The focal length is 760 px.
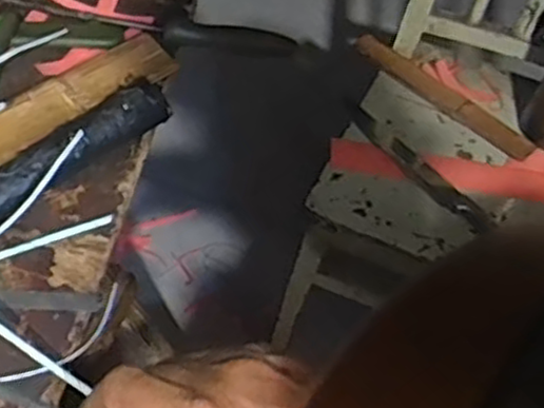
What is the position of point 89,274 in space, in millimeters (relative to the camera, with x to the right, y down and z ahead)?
(-118, 46, 481)

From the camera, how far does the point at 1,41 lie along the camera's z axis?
0.541 m

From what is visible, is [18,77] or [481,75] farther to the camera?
[481,75]

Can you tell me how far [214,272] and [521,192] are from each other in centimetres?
47.1

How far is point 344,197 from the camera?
0.824 m

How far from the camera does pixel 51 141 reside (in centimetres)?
48.7

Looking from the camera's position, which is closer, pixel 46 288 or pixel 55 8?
pixel 46 288

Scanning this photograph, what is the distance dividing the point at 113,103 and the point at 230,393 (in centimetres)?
27.7

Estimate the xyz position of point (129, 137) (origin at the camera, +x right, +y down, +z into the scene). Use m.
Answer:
(-0.101, -0.046, 0.523)

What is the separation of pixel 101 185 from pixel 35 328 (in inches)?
4.38

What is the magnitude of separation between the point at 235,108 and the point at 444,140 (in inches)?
18.92

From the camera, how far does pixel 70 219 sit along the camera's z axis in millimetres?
498

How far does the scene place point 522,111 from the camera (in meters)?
0.946

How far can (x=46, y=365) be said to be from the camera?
429mm

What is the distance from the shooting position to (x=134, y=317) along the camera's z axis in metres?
0.821

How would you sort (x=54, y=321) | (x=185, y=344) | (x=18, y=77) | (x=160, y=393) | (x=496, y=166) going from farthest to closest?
1. (x=185, y=344)
2. (x=496, y=166)
3. (x=18, y=77)
4. (x=54, y=321)
5. (x=160, y=393)

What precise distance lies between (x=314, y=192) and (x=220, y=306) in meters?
0.363

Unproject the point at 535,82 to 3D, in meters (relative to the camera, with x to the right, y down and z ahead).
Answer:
(0.317, -0.148, 0.950)

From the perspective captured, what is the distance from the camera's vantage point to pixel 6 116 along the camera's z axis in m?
0.504

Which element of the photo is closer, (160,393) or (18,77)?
(160,393)

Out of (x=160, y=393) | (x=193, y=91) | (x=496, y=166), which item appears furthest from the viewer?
(x=193, y=91)

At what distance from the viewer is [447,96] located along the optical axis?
0.913m

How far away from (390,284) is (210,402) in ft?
1.956
